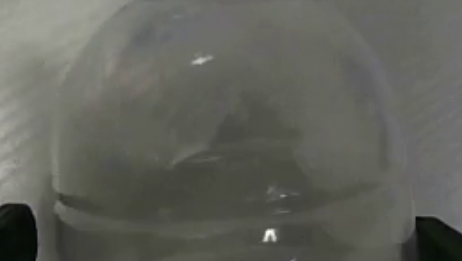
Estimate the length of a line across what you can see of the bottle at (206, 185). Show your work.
Physical size ~ 7.6 cm
Opposite edges: (58, 196), (403, 172)
Size in the image = sqrt((403 - 58)**2 + (196 - 172)**2) = 346 px
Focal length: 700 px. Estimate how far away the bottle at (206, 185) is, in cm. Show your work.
Distance = focal length * physical size / size in the image = 700 * 7.6 / 346 = 15.4 cm
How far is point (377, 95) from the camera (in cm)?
15.5
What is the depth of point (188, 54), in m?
0.15
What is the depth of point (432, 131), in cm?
16.0
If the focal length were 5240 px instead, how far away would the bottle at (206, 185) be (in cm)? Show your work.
Distance = focal length * physical size / size in the image = 5240 * 7.6 / 346 = 115.1 cm
